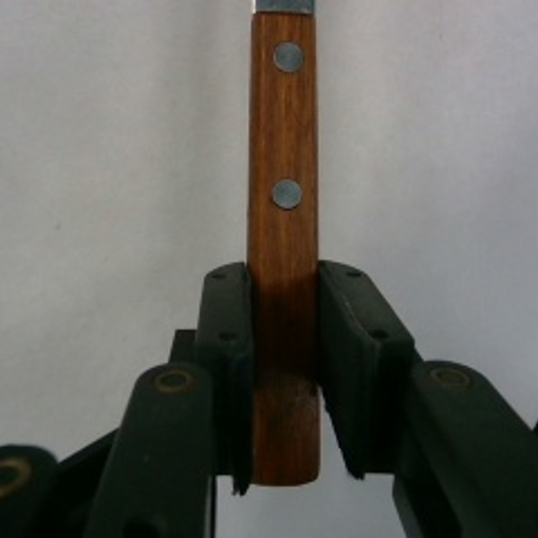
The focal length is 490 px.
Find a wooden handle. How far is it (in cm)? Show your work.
Location: (283, 117)
Endpoints: (249, 249), (317, 249)
Span in pixels = 317 - 249 = 68 px
Physical span ~ 1.2 cm
Distance from the camera = focal length * physical span / span in pixels = 490 * 1.2 / 68 = 8.6 cm
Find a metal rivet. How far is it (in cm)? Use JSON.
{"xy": [285, 191], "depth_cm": 8.5}
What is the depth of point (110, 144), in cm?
13.2
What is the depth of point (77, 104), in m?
0.131
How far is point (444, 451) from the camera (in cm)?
5.5
